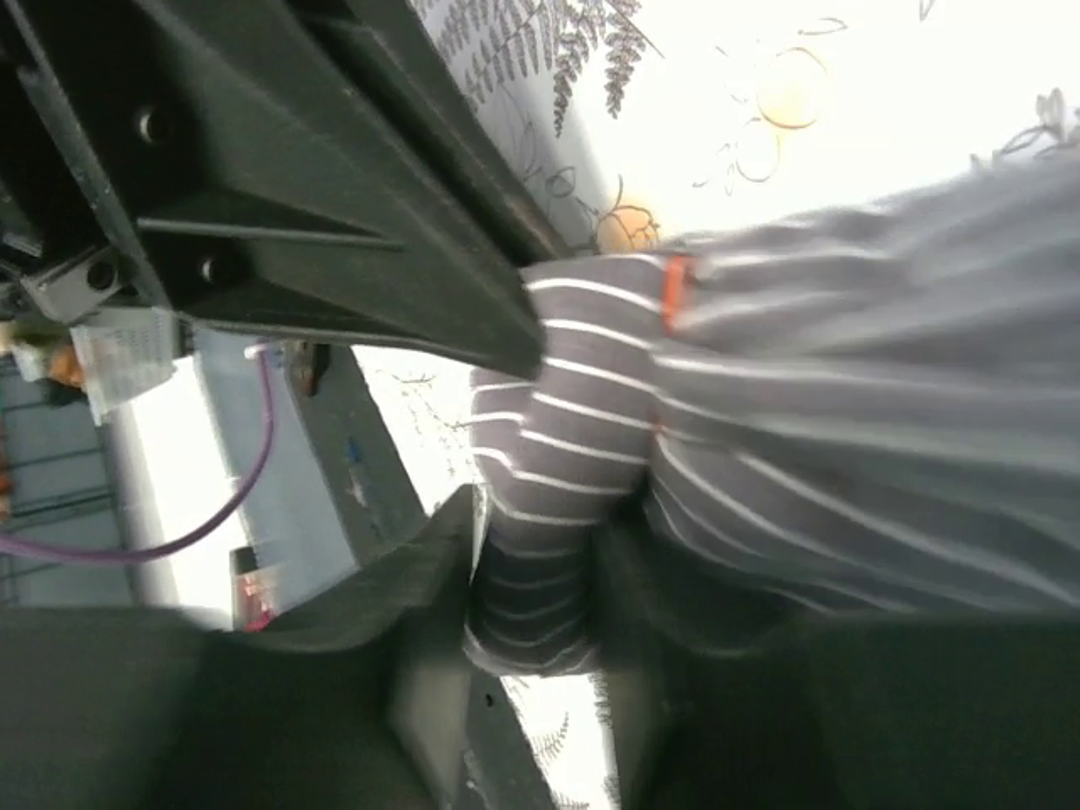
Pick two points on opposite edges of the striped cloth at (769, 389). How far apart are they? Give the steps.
Actual size ≈ 5.8 cm
Edge pixels: (750, 230), (796, 600)
Size in the image = √((796 - 750)² + (600 - 230)²) = 373 px
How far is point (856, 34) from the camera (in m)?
0.089
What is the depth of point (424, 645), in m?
0.074
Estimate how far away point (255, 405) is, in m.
0.530
